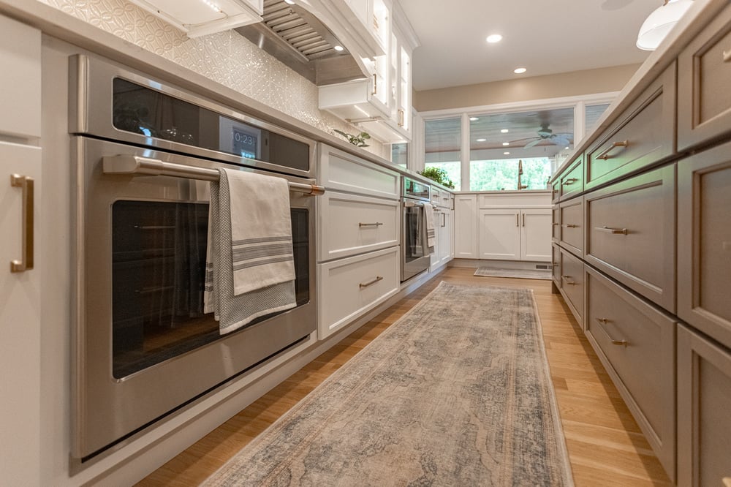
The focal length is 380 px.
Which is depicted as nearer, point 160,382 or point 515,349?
point 160,382

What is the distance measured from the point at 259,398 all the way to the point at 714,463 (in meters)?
1.16

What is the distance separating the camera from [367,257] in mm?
1912

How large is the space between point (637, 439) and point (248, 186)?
49.0 inches

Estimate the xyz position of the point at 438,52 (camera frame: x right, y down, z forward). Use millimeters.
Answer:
(805, -2115, 4203)

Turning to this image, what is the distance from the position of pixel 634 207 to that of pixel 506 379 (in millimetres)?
758

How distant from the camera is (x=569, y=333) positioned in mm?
2002

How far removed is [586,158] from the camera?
1.61 meters

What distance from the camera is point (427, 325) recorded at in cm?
214

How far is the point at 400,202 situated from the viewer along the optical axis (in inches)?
97.2

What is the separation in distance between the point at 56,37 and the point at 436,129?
5.12 meters

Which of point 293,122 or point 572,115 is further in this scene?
point 572,115

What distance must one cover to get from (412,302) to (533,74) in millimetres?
3718

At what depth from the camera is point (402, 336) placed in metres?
1.94

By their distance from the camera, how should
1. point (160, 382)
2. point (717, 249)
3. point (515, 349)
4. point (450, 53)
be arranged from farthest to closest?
point (450, 53)
point (515, 349)
point (160, 382)
point (717, 249)

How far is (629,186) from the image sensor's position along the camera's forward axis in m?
1.00

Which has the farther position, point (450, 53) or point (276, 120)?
point (450, 53)

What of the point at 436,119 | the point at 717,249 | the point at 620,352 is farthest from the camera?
the point at 436,119

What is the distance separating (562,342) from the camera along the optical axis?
1854 millimetres

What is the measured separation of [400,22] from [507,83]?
2.14 m

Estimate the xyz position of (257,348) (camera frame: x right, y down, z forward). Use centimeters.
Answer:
(-32, 31, 112)

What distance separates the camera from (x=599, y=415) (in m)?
1.16

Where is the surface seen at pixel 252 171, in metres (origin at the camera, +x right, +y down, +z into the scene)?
(-0.32, -0.21, 1.09)
